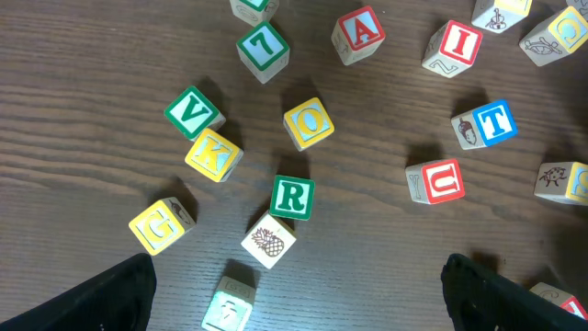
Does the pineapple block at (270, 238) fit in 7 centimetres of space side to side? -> Yes.
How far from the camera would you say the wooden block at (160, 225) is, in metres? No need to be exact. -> 0.21 metres.
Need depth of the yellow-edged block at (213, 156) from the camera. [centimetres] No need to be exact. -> 22 centimetres.
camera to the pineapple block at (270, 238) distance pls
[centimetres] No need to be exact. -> 22 centimetres.
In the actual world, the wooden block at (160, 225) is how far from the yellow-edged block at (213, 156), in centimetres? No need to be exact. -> 6 centimetres.
